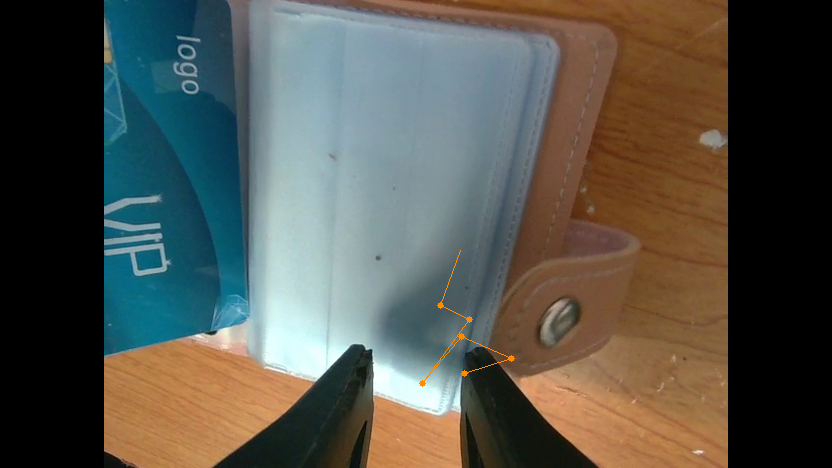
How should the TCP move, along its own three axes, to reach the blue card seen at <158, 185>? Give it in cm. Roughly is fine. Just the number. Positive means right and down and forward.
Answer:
(-6, -4, 1)
